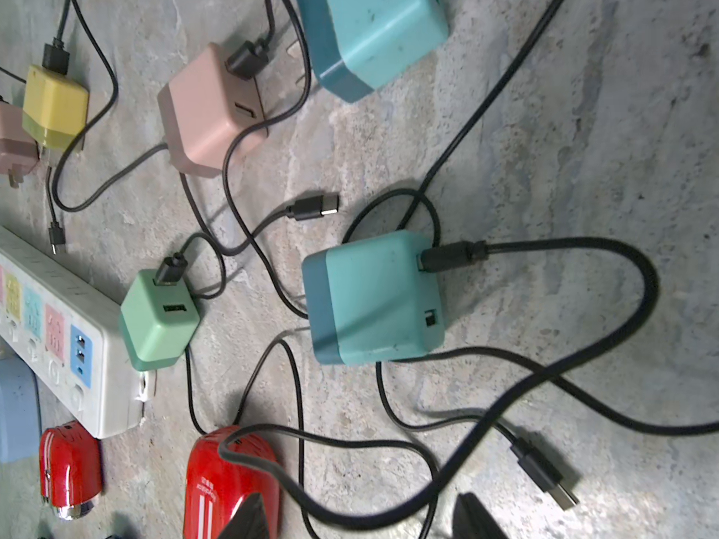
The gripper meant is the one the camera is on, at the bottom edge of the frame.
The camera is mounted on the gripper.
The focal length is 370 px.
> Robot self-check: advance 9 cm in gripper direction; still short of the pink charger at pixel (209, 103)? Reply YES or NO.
YES
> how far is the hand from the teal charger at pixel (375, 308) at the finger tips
about 5.9 cm
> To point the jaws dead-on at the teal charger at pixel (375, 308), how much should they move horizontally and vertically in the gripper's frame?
right 0.7 cm; up 3.0 cm
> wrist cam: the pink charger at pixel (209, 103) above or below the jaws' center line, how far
up 8.8 cm
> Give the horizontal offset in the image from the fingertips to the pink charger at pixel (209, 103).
left 6.7 cm
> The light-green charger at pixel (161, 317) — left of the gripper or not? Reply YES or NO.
YES
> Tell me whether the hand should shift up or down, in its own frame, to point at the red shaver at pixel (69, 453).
down
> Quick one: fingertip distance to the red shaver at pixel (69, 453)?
about 31.6 cm
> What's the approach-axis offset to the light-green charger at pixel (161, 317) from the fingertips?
about 11.7 cm
